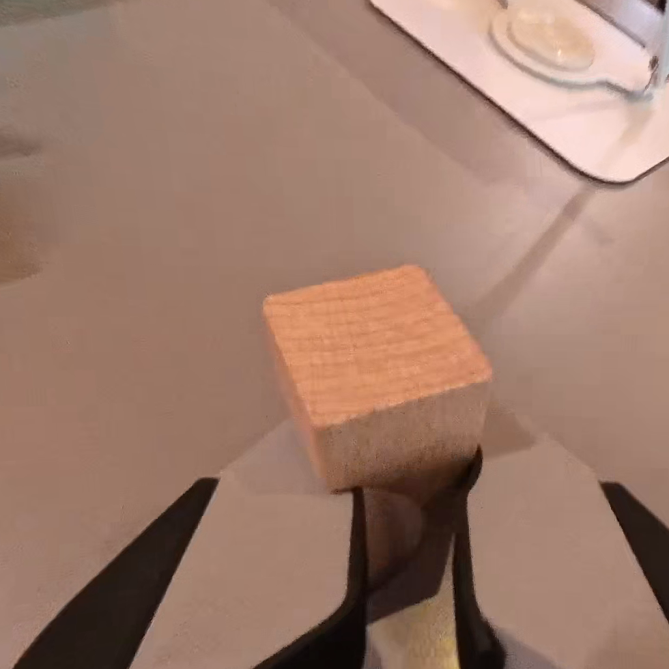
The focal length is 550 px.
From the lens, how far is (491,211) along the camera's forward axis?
0.293 m

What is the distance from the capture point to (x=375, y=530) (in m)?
0.093

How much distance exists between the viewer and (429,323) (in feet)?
0.298

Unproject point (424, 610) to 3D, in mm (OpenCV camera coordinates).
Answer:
(30, 91, 165)

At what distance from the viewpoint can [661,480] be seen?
0.668 ft

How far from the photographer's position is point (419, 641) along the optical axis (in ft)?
0.522

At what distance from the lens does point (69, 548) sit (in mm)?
170

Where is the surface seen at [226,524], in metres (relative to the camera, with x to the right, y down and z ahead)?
(-0.016, 0.030, 0.084)

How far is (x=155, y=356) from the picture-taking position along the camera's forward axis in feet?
0.709

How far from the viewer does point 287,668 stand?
0.061 metres

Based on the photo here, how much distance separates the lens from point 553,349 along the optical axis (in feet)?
0.789

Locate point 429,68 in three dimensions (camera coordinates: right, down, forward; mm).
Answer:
(63, -159, 367)
